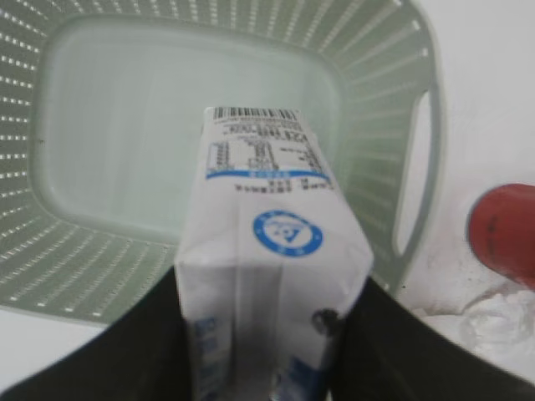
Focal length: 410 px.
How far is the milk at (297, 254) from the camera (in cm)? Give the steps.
Physical size ≈ 3.3 cm
Edge pixels: (177, 254), (372, 254)
Size in pixels = 372 - 177 = 195 px
Depth = focal length · physical size / size in pixels = 410 · 3.3 / 195 = 6.9 cm
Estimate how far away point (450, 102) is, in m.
0.249
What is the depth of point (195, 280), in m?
0.068
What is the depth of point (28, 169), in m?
0.237
